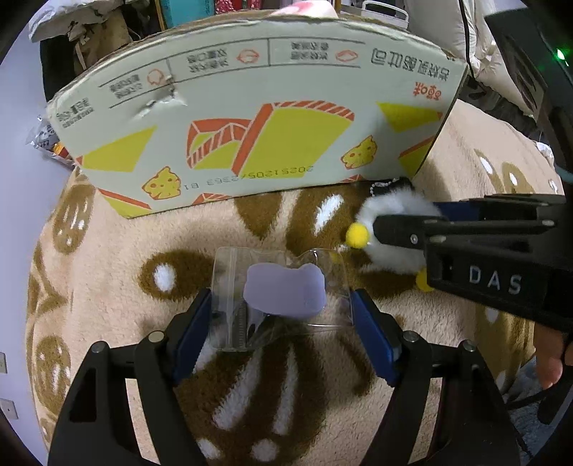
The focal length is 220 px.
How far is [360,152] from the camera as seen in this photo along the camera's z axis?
0.13 metres

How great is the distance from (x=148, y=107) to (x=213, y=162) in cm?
5.0

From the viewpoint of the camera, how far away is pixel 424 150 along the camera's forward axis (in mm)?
131

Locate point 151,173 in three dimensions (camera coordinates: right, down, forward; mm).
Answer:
(-77, -35, 109)

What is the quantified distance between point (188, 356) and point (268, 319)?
0.05 metres

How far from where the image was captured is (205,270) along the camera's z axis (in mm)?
128

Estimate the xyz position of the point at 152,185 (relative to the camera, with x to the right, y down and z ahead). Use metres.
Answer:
(-0.082, -0.030, 0.118)

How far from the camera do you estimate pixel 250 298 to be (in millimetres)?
103

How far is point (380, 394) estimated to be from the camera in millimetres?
97

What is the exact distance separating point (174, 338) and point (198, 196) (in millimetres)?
95

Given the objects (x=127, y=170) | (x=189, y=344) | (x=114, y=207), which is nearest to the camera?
(x=189, y=344)

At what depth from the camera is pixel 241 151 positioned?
11.2 centimetres

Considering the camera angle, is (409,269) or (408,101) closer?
(408,101)

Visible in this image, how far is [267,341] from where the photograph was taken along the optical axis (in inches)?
4.21

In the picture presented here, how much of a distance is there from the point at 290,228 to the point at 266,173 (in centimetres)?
3.8

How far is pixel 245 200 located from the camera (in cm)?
14.9

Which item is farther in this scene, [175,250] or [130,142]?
[175,250]

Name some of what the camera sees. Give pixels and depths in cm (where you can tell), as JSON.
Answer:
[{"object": "clear plastic bag", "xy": [229, 272]}, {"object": "plush toy", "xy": [397, 251]}, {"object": "printed cardboard box", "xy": [250, 107], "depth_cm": 8.9}]
